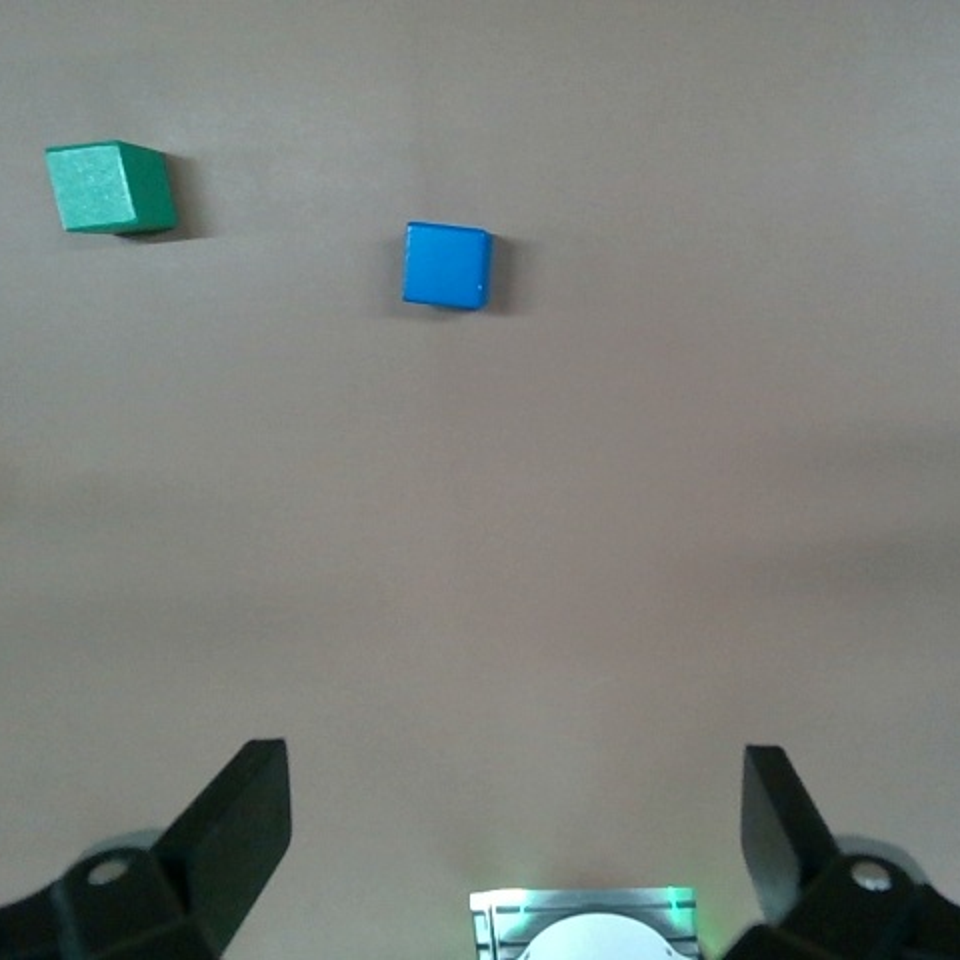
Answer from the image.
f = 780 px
- To slide the green cube at (x=111, y=185) to the horizontal centre of the photo, which way should it move, right or left?
a) left
b) right
- b
- Someone behind the camera is looking at the blue block at (x=447, y=259). Which way should they turn their head to see the green cube at (x=111, y=185), right or left?
a) left
b) right
- a
